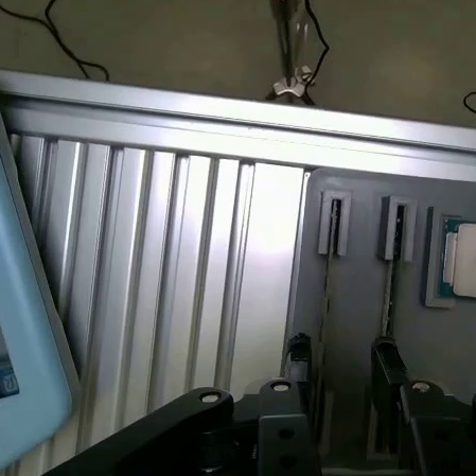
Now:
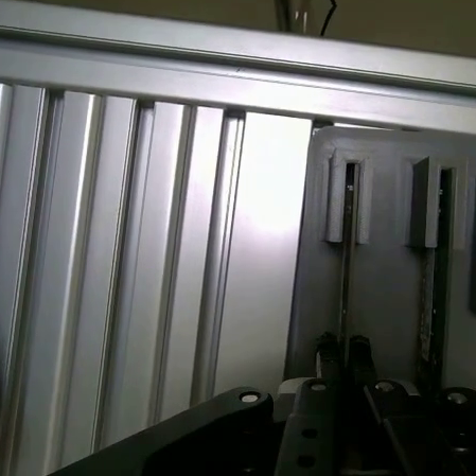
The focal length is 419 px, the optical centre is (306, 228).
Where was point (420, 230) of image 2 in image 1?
[383, 247]
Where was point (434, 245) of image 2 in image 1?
[391, 258]
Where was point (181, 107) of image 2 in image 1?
[208, 159]
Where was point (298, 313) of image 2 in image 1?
[294, 308]
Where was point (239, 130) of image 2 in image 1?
[250, 175]
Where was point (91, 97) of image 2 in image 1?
[143, 151]
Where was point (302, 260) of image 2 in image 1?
[297, 269]
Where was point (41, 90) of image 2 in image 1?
[107, 147]
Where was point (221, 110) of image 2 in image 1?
[237, 161]
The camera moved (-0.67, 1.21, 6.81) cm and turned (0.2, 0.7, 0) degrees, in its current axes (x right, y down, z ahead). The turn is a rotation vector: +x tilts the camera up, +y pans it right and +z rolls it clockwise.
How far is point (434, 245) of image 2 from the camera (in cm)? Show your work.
Match in image 1: (391, 258)
Lens distortion: small
Without the rotation = (391, 258) rotated by (-0.2, -0.7, 0) degrees = (386, 259)
Shift in x = 386 - 434 = -48 px
Pixels from centre = 386 - 306 = 80 px
Depth = (focal length * move right - pixels from centre * move ahead) / shift = (419 * (-0.67) - 80 * 6.81) / (-48) = (-280.73 - 544.8) / (-48) = -825.53 / (-48) = 17.2 cm
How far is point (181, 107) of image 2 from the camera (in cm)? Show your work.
Match in image 1: (208, 159)
Lens distortion: small
Without the rotation = (208, 159) rotated by (-0.2, -0.7, 0) degrees = (203, 160)
Shift in y = 160 - 107 = 53 px
Pixels from centre = 160 - 228 = -68 px
Depth = (focal length * move down - pixels from centre * move ahead) / shift = (419 * 1.21 - (-68) * 6.81) / 53 = (506.99 - (-463.08)) / 53 = 970.07 / 53 = 18.3 cm
